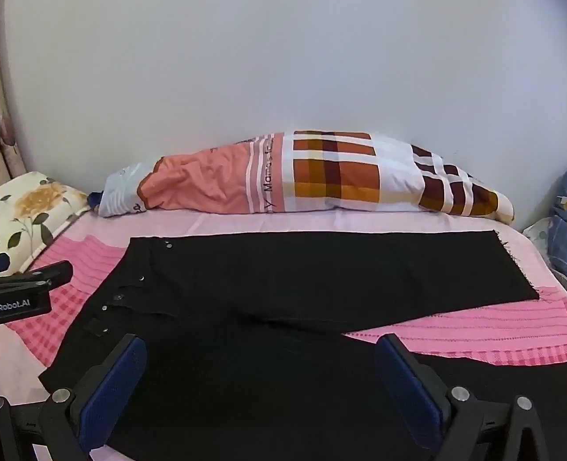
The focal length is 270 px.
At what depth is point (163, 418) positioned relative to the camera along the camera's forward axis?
201 mm

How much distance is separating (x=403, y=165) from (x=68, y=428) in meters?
0.534

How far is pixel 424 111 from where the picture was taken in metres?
0.487

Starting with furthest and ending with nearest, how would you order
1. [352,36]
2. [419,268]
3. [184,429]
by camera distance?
[352,36], [419,268], [184,429]

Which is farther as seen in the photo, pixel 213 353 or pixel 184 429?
pixel 213 353

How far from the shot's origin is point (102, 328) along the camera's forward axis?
0.953 ft

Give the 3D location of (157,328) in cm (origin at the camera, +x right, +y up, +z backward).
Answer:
(-15.7, -12.1, -29.8)

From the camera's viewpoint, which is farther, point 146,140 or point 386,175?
point 146,140

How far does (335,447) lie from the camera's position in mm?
186

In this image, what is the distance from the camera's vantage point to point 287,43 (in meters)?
0.448

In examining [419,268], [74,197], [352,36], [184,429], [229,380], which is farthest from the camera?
[74,197]

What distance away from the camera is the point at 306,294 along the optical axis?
0.340 metres

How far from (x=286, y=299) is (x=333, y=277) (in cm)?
7.5

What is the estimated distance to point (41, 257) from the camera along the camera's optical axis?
0.437 meters

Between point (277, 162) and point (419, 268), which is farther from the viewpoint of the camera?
point (277, 162)

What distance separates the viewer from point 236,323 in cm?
30.5

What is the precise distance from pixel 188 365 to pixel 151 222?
0.356 m

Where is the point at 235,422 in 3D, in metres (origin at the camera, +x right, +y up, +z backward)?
(-0.042, -0.177, -0.204)

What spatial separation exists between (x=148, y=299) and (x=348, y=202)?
14.39 inches

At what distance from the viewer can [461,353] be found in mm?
243

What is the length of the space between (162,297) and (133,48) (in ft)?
1.894

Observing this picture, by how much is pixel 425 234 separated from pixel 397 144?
193 millimetres

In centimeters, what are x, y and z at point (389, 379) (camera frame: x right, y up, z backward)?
(4.3, -5.7, -9.0)
